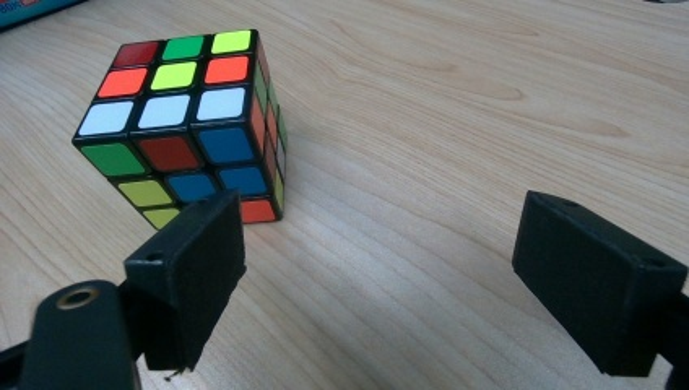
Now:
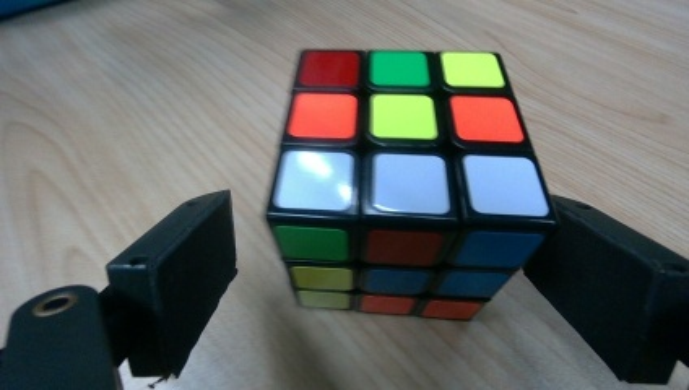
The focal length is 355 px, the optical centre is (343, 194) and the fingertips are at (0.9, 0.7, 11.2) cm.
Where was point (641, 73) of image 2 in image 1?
[443, 37]
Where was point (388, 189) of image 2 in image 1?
[151, 117]
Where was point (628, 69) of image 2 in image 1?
[435, 35]
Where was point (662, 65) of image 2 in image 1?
[460, 29]
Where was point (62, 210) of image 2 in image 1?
out of view
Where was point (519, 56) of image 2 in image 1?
[353, 36]
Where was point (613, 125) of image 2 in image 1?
[414, 77]
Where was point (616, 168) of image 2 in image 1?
[409, 107]
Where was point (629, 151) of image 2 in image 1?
[421, 94]
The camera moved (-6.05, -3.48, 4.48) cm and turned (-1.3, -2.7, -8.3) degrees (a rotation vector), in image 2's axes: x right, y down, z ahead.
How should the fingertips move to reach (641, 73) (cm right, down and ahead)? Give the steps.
Same point in image 1: (443, 37)
Lens distortion: small
Corrected for the turn = (443, 37) rotated by (1.3, 2.7, 8.3) degrees = (485, 42)
Shift in x = 485 − 641 = -156 px
Pixels from centre = 485 − 343 = 142 px
Depth = (focal length × move right − pixels from centre × move ahead) ÷ shift = (355 × (-6.05) − 142 × 4.48) ÷ (-156) = (-2147.75 − 636.16) ÷ (-156) = -2783.91 ÷ (-156) = 17.8 cm
Right of the camera ≈ 15.1 cm
Down from the camera ≈ -6.2 cm
Offset = (right, down, depth) − fingertips = (15.1, -6.2, 17.8) − (0.9, 0.7, 11.2) = (14.2, -6.9, 6.6) cm
Between the fingers? no
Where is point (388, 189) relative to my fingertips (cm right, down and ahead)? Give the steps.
Same point in image 1: (151, 117)
Lens distortion: small
Corrected for the turn = (151, 117) rotated by (1.3, 2.7, 8.3) degrees = (184, 85)
Shift in x = 184 − 388 = -204 px
Pixels from centre = 184 − 343 = -159 px
Depth = (focal length × move right − pixels from centre × move ahead) ÷ shift = (355 × (-6.05) − (-159) × 4.48) ÷ (-204) = (-2147.75 − (-712.32)) ÷ (-204) = -1435.43 ÷ (-204) = 7.0 cm
Right of the camera = (x − centre x) × depth ÷ focal length = (388 − 343) × 7.0 ÷ 355 = 0.9 cm
Down from the camera = (y − centre y) × depth ÷ focal length = (189 − 194) × 7.0 ÷ 355 = -0.1 cm
Offset = (right, down, depth) − fingertips = (0.9, -0.1, 7.0) − (0.9, 0.7, 11.2) = (0.0, -0.8, -4.2) cm
Between the fingers? no
